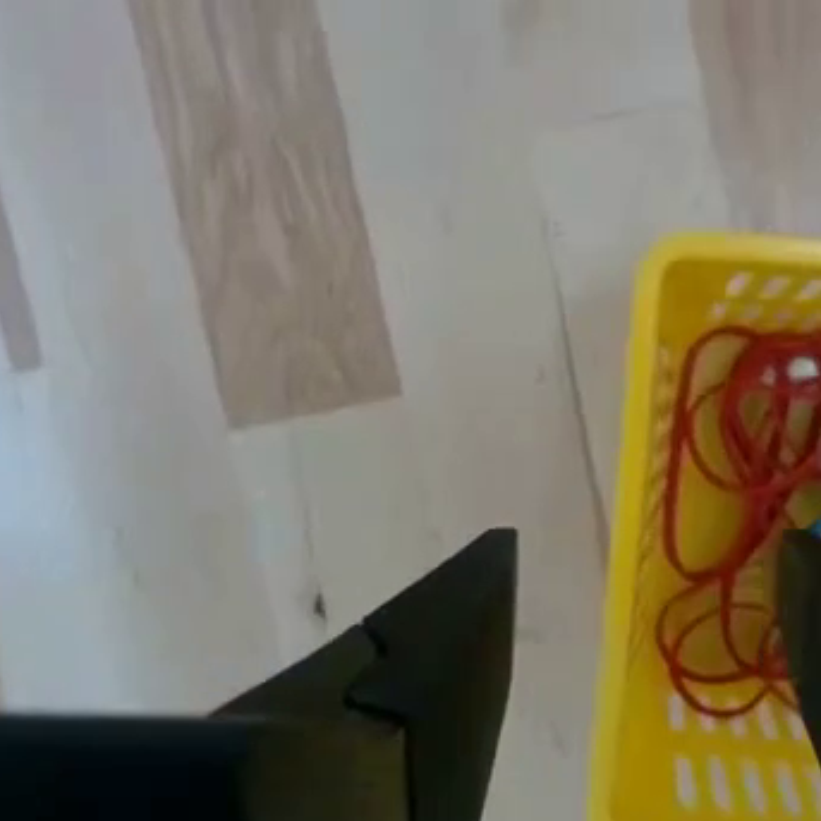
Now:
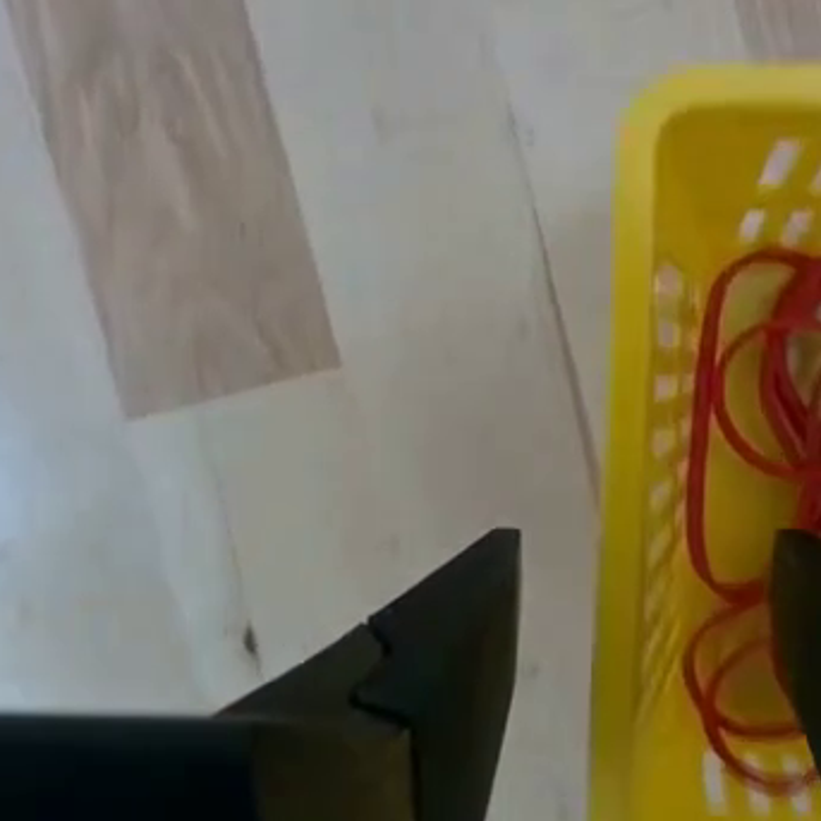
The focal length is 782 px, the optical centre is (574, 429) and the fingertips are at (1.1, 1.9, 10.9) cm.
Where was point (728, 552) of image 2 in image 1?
[690, 546]
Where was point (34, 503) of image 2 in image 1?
[148, 496]
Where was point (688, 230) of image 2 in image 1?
[675, 320]
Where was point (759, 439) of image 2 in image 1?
[718, 464]
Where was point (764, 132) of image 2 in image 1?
[730, 268]
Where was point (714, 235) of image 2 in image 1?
[692, 319]
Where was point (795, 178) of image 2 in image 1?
[749, 290]
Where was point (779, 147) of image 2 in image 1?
[738, 275]
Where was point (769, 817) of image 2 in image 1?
[714, 734]
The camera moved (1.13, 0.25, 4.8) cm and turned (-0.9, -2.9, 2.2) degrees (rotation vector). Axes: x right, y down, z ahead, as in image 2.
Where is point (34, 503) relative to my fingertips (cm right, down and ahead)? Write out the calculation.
Match in image 1: (148, 496)
Lens distortion: small
Corrected for the turn = (148, 496) rotated by (0.9, 2.9, -2.2) degrees = (201, 497)
Shift in x = 201 − 34 = 167 px
Pixels from centre = 201 − 574 = -373 px
Depth = (focal length × move right − pixels from centre × move ahead) / shift = (782 × 1.13 − (-373) × 4.8) / 167 = (883.66 − (-1790.4)) / 167 = 2674.06 / 167 = 16.0 cm
Right of the camera ≈ -11.2 cm
Down from the camera ≈ 1.5 cm
From the fingertips = (right, down, depth) − fingertips = (-11.2, 1.5, 16.0) − (1.1, 1.9, 10.9) = (-12.3, -0.4, 5.1) cm
Is that point where the fingertips would close? no
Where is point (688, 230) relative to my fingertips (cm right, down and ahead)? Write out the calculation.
Match in image 1: (675, 320)
Lens distortion: small
Corrected for the turn = (675, 320) rotated by (0.9, 2.9, -2.2) degrees = (711, 302)
Shift in y = 302 − 230 = 72 px
Pixels from centre = 302 − 429 = -127 px
Depth = (focal length × move down − pixels from centre × move ahead) / shift = (782 × 0.25 − (-127) × 4.8) / 72 = (195.5 − (-609.6)) / 72 = 805.1 / 72 = 11.2 cm
Right of the camera = (x − centre x) × depth / focal length = (688 − 574) × 11.2 / 782 = 1.6 cm
Down from the camera = (y − centre y) × depth / focal length = (230 − 429) × 11.2 / 782 = -2.9 cm
From the fingertips = (right, down, depth) − fingertips = (1.6, -2.9, 11.2) − (1.1, 1.9, 10.9) = (0.5, -4.8, 0.3) cm
Is that point where the fingertips would close? no
